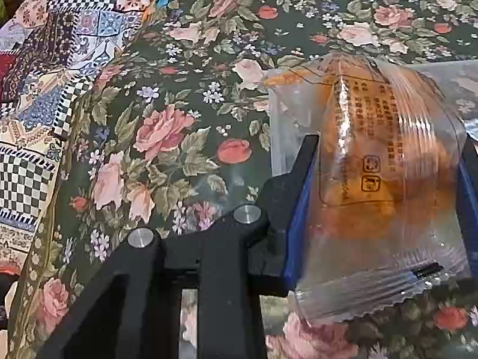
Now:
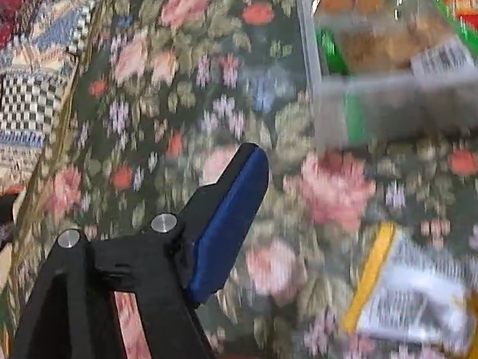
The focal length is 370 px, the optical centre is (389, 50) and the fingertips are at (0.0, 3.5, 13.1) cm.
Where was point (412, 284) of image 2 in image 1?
out of view
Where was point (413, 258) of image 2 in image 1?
out of view
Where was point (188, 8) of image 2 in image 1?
[162, 138]
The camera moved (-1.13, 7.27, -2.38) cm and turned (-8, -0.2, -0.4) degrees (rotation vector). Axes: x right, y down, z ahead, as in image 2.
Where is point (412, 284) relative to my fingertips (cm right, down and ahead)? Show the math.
Same point in image 1: out of view, so can't triangulate
Estimated depth ≈ 15.8 cm
Right of the camera ≈ 1.1 cm
Down from the camera ≈ 11.7 cm
From the fingertips = (right, down, depth) - fingertips = (1.1, 11.7, 15.8) - (0.0, 3.5, 13.1) = (1.1, 8.2, 2.7) cm
Between the fingers? no
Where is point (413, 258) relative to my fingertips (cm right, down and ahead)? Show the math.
Same point in image 1: out of view, so can't triangulate
Estimated depth ≈ 17.0 cm
Right of the camera ≈ 1.2 cm
Down from the camera ≈ 10.8 cm
From the fingertips = (right, down, depth) - fingertips = (1.2, 10.8, 17.0) - (0.0, 3.5, 13.1) = (1.2, 7.3, 3.9) cm
Between the fingers? no
